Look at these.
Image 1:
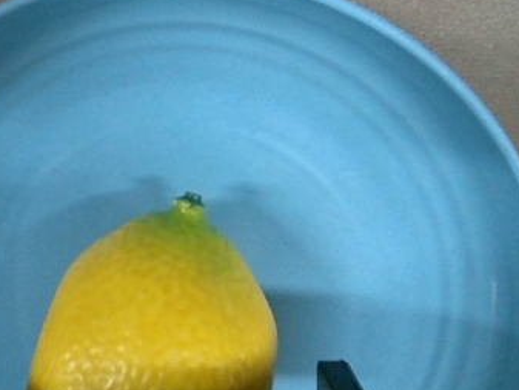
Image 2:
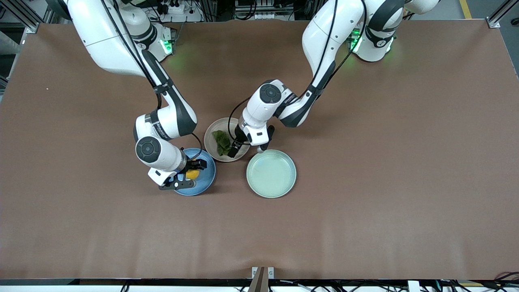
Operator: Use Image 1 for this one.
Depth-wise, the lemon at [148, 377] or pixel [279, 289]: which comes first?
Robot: the lemon at [148, 377]
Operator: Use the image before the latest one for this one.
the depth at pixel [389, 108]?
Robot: roughly 0.160 m
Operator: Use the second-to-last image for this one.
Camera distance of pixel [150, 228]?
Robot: roughly 0.143 m
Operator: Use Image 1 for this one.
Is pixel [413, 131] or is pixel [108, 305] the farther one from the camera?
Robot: pixel [413, 131]
